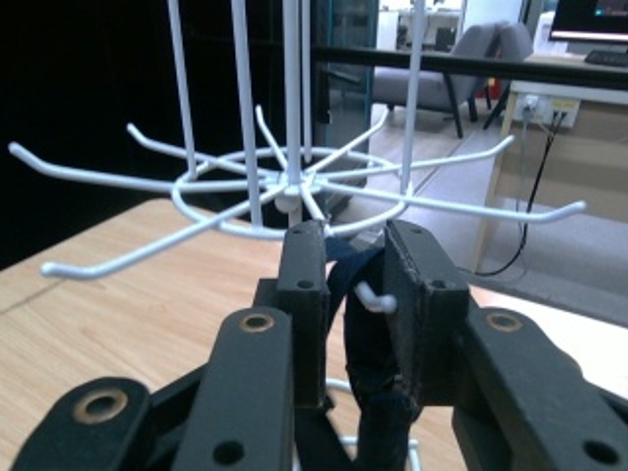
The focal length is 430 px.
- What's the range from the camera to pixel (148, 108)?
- 53.0 in, roughly.
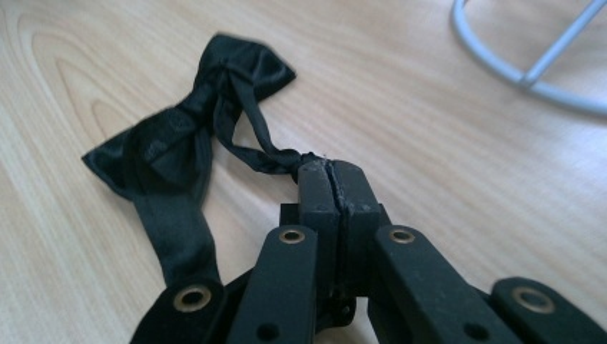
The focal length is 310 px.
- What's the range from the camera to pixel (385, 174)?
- 4.8 in, roughly.
